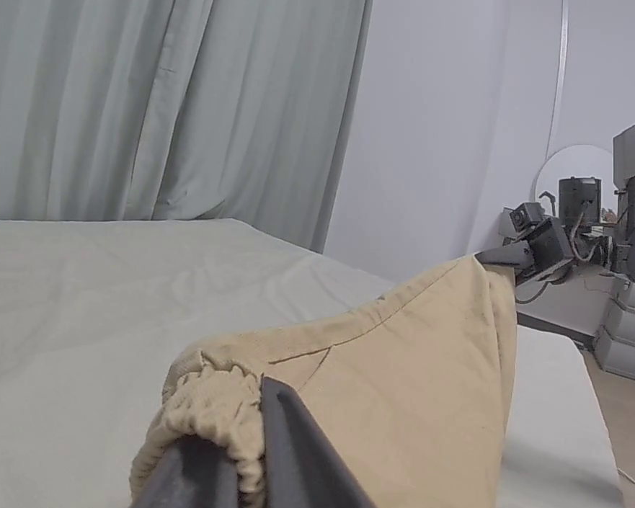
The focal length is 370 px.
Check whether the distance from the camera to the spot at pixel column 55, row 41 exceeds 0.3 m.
Yes
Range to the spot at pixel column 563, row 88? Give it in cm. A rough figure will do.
About 224 cm from the camera.
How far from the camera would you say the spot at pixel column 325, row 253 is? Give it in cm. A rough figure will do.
240 cm from the camera.
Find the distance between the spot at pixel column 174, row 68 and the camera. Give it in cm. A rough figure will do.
Approximately 113 cm.
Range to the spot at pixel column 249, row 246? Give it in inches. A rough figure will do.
Its depth is about 52 in.
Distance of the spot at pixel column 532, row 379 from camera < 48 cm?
No
